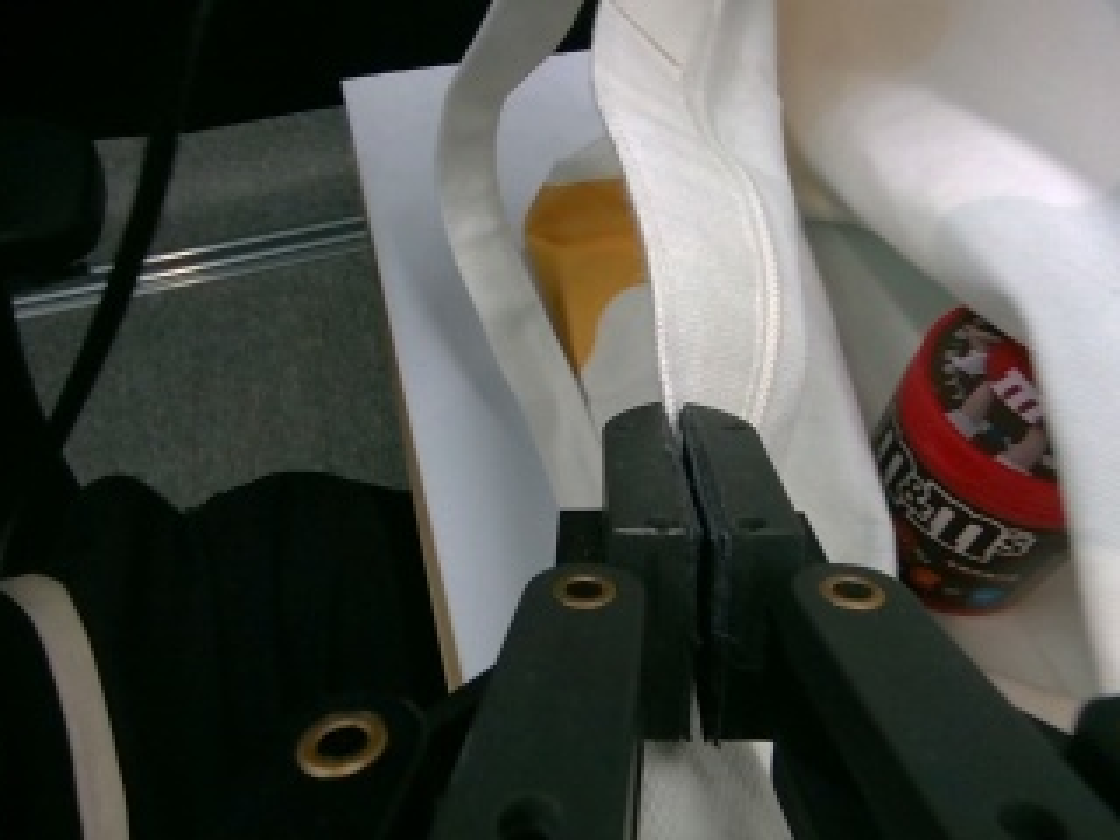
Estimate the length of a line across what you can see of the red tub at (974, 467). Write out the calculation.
Real size ≈ 8.6 cm
Opposite edges: (936, 324), (997, 608)
Size in pixels = sqrt((997 - 936)^2 + (608 - 324)^2) = 290 px
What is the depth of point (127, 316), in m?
1.19
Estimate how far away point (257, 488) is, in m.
0.40
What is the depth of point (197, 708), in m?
0.31
